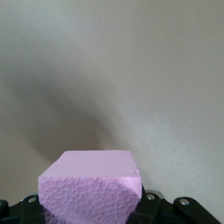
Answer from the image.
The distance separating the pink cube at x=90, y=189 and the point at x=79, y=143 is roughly fourteen centimetres.
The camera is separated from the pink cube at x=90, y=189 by ten centimetres.
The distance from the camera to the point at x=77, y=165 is twelve centimetres.
